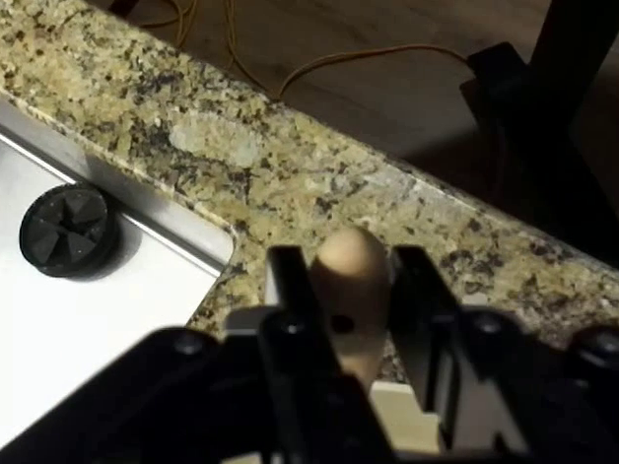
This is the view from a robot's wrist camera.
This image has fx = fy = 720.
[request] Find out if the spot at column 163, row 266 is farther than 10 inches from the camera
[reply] Yes.
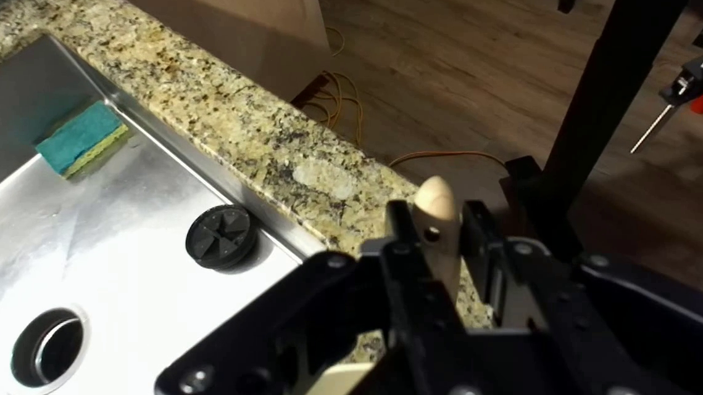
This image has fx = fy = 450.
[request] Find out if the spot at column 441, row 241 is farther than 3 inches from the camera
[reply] Yes.
